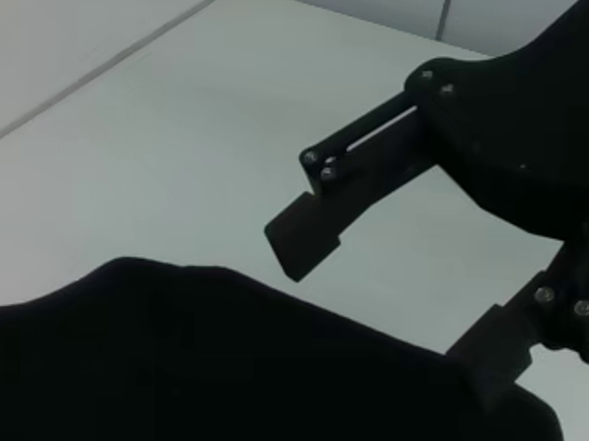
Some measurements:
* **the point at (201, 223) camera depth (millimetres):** 532
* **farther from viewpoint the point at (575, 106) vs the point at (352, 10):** point at (352, 10)
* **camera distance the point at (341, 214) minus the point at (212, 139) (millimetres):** -295
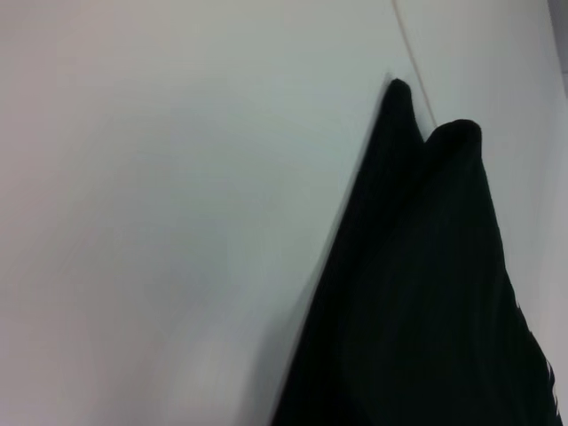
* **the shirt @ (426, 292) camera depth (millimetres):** 269
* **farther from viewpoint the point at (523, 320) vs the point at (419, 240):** point at (523, 320)
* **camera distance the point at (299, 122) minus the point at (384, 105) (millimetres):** -62
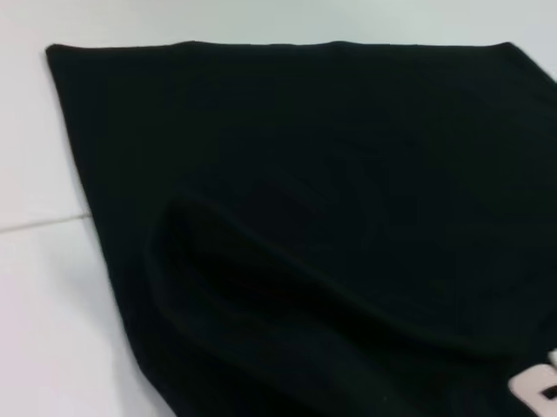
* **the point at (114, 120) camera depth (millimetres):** 371
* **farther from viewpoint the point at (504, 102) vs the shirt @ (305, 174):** point at (504, 102)
